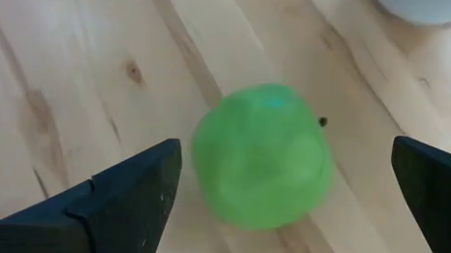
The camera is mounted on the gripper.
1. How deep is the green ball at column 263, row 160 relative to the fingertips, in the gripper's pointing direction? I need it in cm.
Estimated 2.8 cm.
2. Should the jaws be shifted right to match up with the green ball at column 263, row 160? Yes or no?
no
